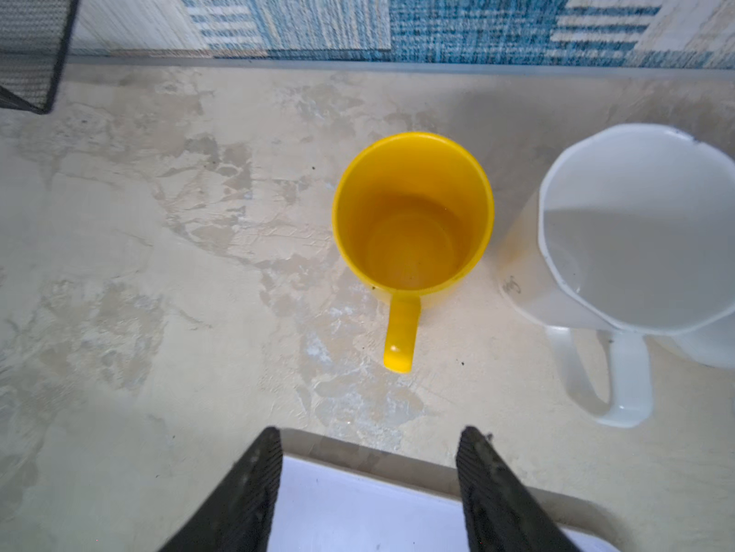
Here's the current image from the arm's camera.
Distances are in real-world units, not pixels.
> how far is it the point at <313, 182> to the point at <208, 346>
15.8 centimeters
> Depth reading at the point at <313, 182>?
27.5 centimeters
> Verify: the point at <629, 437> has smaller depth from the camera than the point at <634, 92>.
yes
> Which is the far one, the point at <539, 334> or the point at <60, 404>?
the point at <60, 404>
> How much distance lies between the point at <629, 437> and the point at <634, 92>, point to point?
24.8 centimeters
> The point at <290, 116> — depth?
29.2 centimeters
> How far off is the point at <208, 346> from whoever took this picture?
26.3 centimeters
